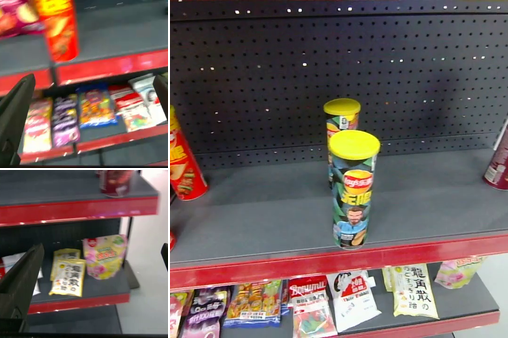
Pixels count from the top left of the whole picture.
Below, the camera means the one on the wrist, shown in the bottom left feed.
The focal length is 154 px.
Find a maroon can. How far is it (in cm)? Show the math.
Location: (116, 181)
Edge pixels: (100, 183), (129, 183)
Apparent size = 129 - 100 = 29 px
True size ≈ 6.2 cm
Distance from the camera = focal length × true size / apparent size = 154 × 6.2 / 29 = 32.9 cm
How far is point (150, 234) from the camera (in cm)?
168.4
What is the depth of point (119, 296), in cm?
64.6
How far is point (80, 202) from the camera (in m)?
0.321
